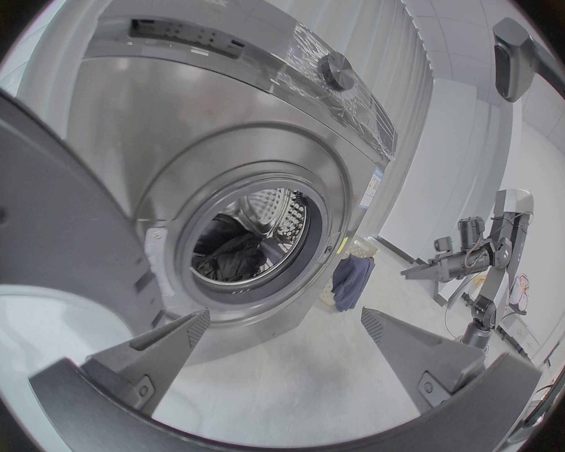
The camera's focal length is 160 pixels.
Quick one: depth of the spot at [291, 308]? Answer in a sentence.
The range from the camera to the spot at [291, 308] is 482 millimeters.
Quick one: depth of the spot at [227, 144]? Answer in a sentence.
The range from the camera to the spot at [227, 144] is 167 millimeters.
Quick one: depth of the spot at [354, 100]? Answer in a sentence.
The range from the camera to the spot at [354, 100] is 207 millimeters.
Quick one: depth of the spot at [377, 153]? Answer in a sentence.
The range from the camera to the spot at [377, 153] is 313 millimeters.
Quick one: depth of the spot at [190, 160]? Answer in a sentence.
The range from the camera to the spot at [190, 160] is 153 millimeters.
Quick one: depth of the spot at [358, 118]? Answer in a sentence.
The range from the camera to the spot at [358, 118] is 224 millimeters.
